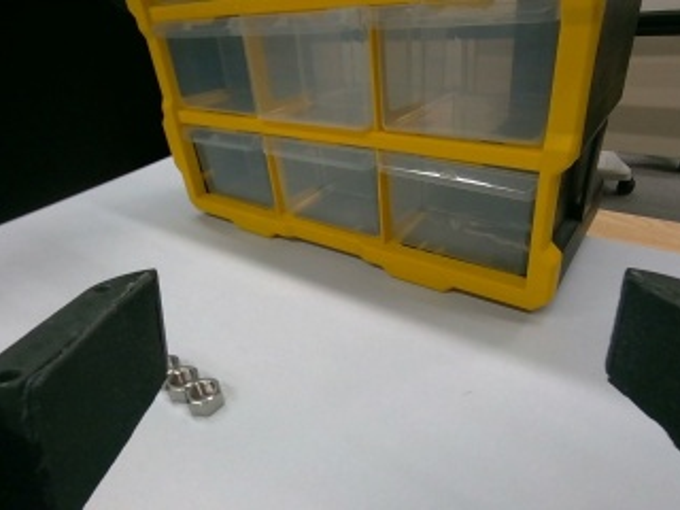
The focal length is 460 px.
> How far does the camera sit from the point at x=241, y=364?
Depth: 31.6 centimeters.
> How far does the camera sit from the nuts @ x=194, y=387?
Depth: 29.2 centimeters.
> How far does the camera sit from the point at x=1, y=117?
Depth: 123.7 centimeters.
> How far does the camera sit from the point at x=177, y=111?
Depth: 46.7 centimeters.
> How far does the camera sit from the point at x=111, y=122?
Depth: 151.4 centimeters.
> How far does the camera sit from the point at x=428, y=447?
Depth: 24.6 centimeters.
